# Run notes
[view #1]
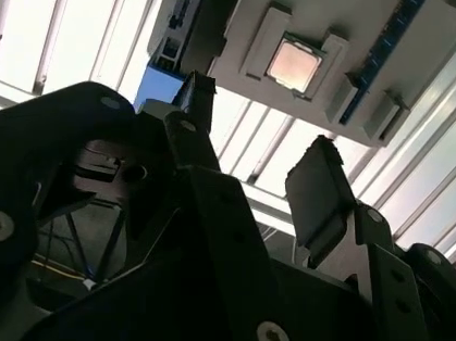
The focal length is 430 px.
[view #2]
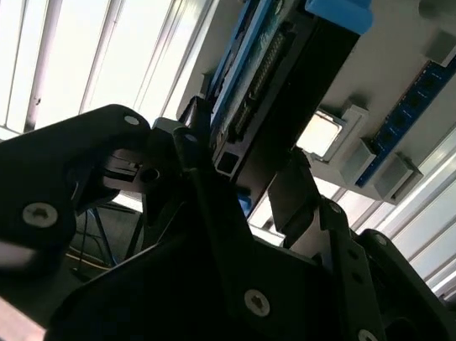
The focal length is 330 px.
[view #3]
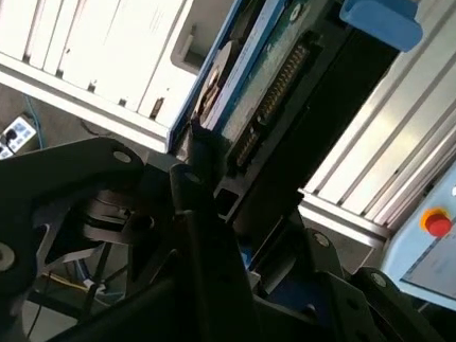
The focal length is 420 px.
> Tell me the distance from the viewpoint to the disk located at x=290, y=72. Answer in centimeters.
about 11.4 centimeters
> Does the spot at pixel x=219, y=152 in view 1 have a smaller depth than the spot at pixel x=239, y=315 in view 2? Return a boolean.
false
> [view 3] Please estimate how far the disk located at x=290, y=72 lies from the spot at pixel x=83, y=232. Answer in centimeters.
about 6.8 centimeters
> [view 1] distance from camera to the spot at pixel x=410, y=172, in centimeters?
about 39.0 centimeters
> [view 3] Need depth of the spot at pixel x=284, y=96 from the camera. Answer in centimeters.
about 11.4 centimeters
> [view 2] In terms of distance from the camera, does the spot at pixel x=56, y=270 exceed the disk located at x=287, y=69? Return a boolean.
false
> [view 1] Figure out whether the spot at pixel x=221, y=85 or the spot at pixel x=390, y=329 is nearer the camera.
the spot at pixel x=390, y=329
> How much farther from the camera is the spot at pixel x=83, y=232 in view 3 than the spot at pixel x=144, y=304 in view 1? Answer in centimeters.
3.4 centimeters
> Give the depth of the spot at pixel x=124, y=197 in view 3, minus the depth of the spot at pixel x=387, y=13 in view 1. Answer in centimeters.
-19.8 centimeters
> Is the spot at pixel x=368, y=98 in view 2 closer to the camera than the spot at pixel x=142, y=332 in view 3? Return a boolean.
false
